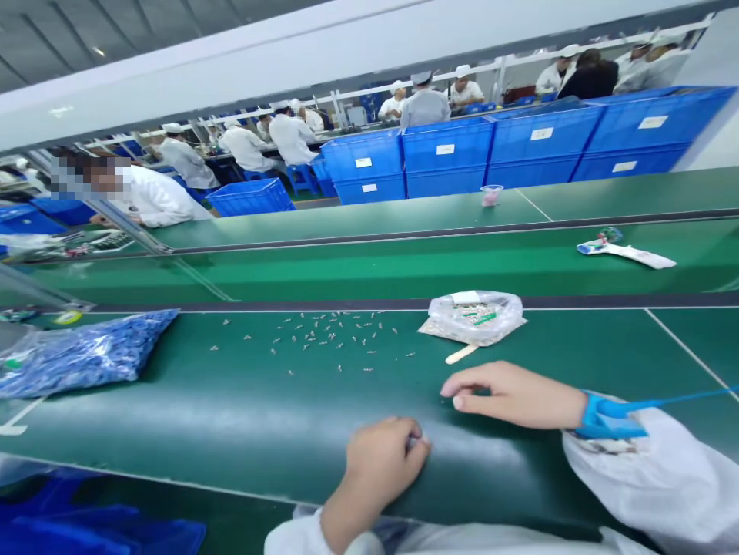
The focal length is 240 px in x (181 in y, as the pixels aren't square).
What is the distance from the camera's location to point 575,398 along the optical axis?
0.686 ft

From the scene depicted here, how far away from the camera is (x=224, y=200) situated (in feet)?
6.64

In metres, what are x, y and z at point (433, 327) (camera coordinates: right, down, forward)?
(0.115, 0.118, 0.434)

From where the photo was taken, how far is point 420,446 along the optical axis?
0.30 metres

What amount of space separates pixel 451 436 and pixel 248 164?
13.898 ft

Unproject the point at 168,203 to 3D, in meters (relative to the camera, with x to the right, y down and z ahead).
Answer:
(-0.994, -0.486, 1.217)

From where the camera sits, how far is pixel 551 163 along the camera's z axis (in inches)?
62.91

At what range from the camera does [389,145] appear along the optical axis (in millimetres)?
1564

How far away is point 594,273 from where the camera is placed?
58.7cm

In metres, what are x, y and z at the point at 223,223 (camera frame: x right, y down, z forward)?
(-0.906, -0.441, 1.522)

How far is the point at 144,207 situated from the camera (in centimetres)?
121.8

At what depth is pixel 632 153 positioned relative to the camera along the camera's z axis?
152.1cm

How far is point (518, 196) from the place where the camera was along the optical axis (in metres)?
0.87
